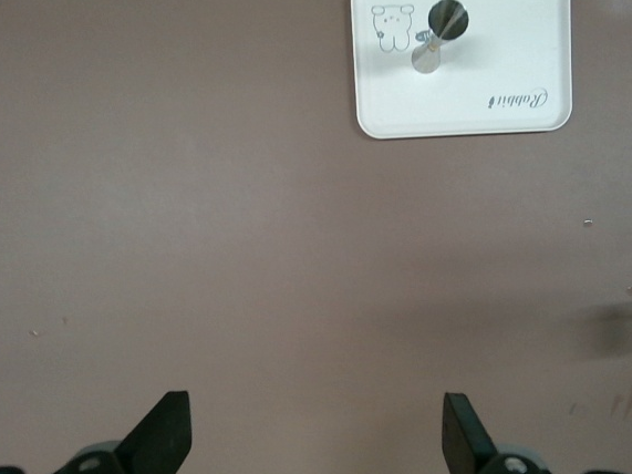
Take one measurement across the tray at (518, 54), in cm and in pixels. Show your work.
Physical size ≈ 31.3 cm
Edge pixels: (353, 63), (570, 60)
Apparent size = √((570 − 353)² + (63 − 60)²) = 217 px
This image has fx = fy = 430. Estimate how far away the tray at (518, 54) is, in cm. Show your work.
Depth = focal length × physical size / apparent size = 430 × 31.3 / 217 = 62.0 cm
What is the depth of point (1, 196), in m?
0.598
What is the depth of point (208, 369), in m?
0.629
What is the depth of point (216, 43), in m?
0.593
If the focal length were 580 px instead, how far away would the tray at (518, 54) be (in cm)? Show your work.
Depth = focal length × physical size / apparent size = 580 × 31.3 / 217 = 83.7 cm
